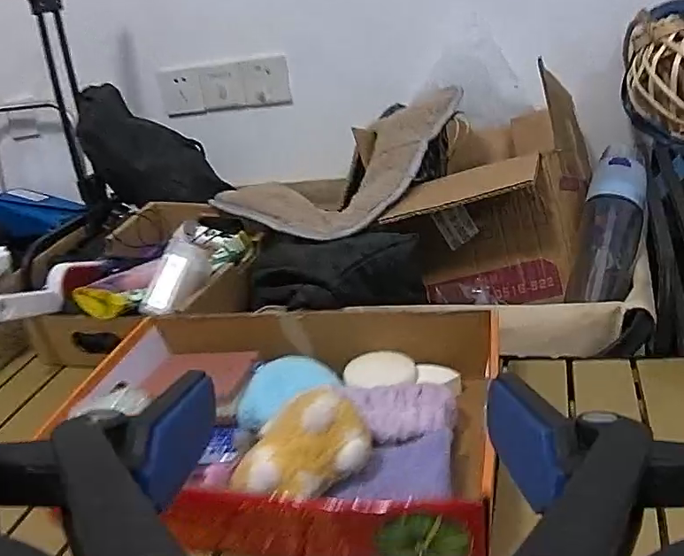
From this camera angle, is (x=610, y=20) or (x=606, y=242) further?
(x=610, y=20)

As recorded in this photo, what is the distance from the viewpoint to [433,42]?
1.021 m

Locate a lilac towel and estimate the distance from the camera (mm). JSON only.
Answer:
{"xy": [410, 452], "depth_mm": 437}

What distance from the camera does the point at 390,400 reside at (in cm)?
49.0

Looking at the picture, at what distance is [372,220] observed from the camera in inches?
27.20

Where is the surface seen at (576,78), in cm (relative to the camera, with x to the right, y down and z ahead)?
(37.8, -31.8, 98.2)

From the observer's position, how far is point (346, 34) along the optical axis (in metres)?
1.053

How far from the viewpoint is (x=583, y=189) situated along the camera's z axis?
74.5 centimetres

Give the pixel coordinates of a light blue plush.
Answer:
(284, 383)

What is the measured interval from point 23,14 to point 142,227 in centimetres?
68.4

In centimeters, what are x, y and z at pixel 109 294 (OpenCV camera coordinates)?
(-24.6, 2.0, 66.9)

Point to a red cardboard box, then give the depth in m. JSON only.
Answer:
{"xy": [334, 524], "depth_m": 0.365}

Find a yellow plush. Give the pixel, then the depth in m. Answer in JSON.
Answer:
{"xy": [303, 441], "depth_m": 0.398}

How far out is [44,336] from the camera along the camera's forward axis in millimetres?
679

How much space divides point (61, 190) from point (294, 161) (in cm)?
53.7

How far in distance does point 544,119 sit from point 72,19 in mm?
914

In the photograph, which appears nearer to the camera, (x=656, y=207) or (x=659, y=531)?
(x=659, y=531)

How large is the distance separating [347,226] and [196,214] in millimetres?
301

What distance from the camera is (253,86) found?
44.70 inches

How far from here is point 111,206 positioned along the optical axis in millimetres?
1003

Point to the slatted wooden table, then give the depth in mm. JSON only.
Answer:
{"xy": [660, 388], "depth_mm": 502}

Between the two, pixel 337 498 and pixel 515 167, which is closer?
pixel 337 498
